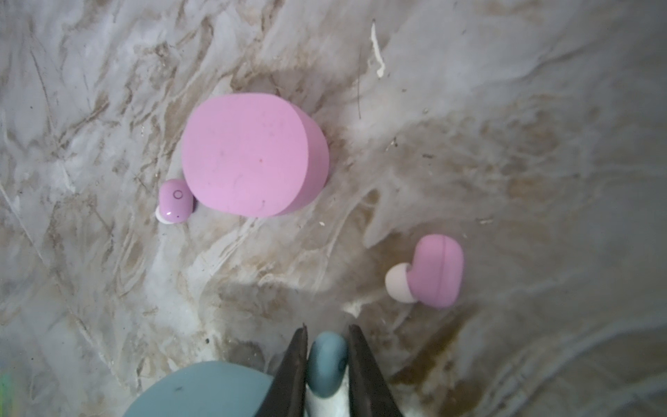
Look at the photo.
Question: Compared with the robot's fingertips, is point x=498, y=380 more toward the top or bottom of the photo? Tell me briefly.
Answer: Point x=498, y=380 is closer to the bottom edge than the robot's fingertips.

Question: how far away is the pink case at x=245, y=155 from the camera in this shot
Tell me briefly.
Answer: About 3.1 in from the camera.

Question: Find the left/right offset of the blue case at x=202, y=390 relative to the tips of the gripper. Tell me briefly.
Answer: 1.9 in to the left.

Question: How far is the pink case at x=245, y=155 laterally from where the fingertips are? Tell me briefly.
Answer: 1.1 in to the left.

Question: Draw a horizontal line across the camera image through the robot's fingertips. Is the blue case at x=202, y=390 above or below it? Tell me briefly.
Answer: In the camera image, the blue case at x=202, y=390 is below the robot's fingertips.

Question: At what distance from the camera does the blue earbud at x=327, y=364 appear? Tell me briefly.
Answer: The blue earbud at x=327, y=364 sits about 3.3 in away.

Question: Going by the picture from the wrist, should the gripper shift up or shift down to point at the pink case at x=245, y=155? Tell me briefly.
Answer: Up, in the image.

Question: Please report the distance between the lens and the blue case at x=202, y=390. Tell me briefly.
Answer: That's 3.6 in.

